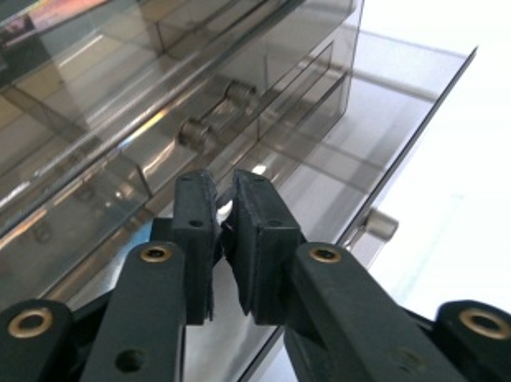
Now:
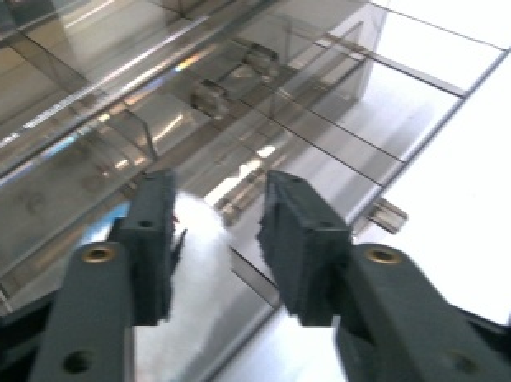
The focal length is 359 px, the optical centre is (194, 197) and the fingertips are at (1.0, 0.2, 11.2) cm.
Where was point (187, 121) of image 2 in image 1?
[176, 158]
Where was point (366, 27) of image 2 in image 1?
[338, 45]
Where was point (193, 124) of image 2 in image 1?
[183, 160]
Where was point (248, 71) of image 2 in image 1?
[229, 106]
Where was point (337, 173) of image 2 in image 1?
[327, 188]
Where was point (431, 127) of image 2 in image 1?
[411, 134]
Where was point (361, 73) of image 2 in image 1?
[342, 89]
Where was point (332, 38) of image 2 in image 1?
[309, 59]
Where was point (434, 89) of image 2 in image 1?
[411, 98]
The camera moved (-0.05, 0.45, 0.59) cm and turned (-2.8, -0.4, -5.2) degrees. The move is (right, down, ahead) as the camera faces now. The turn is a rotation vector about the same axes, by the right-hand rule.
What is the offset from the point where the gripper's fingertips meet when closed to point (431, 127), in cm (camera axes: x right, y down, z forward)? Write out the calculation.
Match in image 1: (411, 134)
Lens distortion: small
Without the rotation = (411, 134) rotated by (2.8, 0.4, 5.2) degrees = (422, 136)
Shift in x = 422 - 431 = -9 px, too small to triangulate
Depth by eye ≈ 21.1 cm
Right of the camera = (x - centre x) · depth / focal length = (431 - 194) · 21.1 / 359 = 13.9 cm
Down from the camera = (y - centre y) · depth / focal length = (127 - 197) · 21.1 / 359 = -4.1 cm
From the fingertips = (right, down, depth) - fingertips = (13.9, -4.1, 21.1) - (1.0, 0.2, 11.2) = (12.9, -4.3, 9.9) cm
Would the fingertips close on that exact spot? no
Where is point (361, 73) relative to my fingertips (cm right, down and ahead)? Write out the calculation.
Match in image 1: (342, 89)
Lens distortion: small, but the point shifts too little to triangulate reliably
Depth by eye ≈ 20.6 cm
Right of the camera = (x - centre x) · depth / focal length = (361 - 194) · 20.6 / 359 = 9.6 cm
Down from the camera = (y - centre y) · depth / focal length = (73 - 197) · 20.6 / 359 = -7.1 cm
From the fingertips = (right, down, depth) - fingertips = (9.6, -7.1, 20.6) - (1.0, 0.2, 11.2) = (8.6, -7.3, 9.4) cm
Would the fingertips close on that exact spot? no
